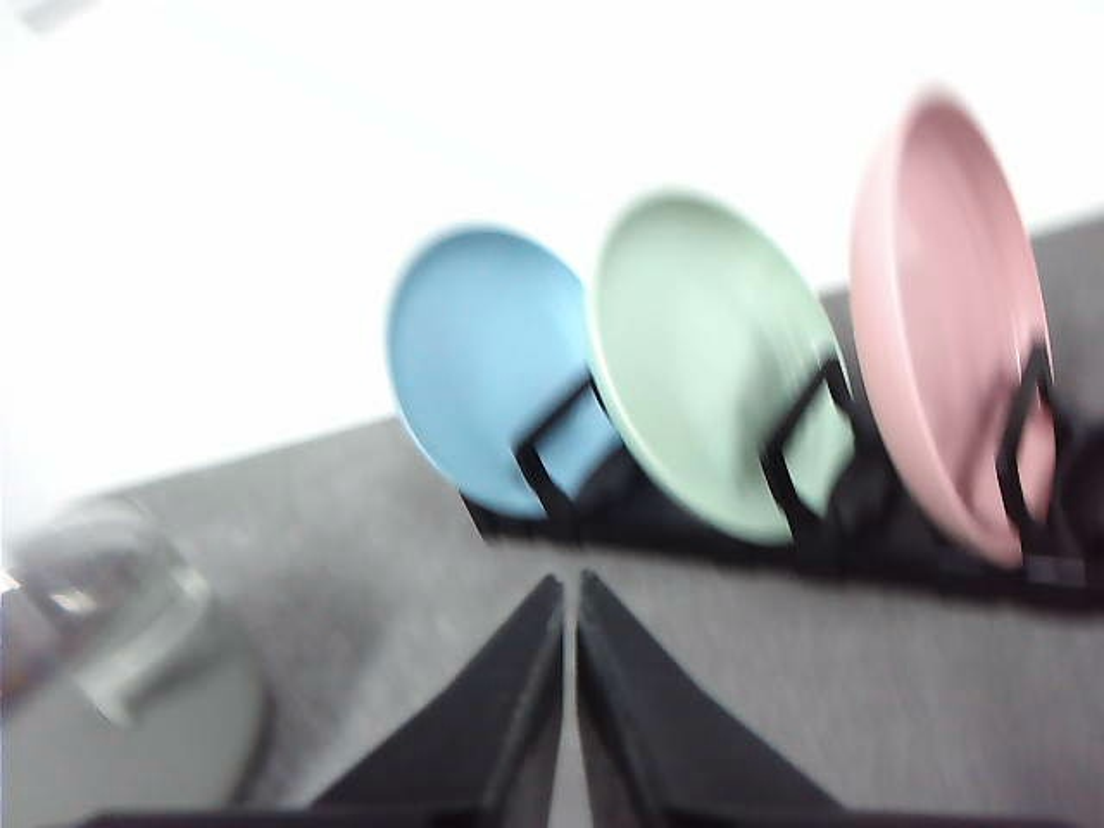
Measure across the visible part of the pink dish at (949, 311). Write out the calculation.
Actual size ≈ 18.7 cm
Edges: (918, 102), (983, 556)
Size in pixels = sqrt((983 - 918)^2 + (556 - 102)^2) = 459 px
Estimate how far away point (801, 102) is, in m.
0.654
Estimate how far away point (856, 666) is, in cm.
34.5
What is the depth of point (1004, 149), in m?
0.643
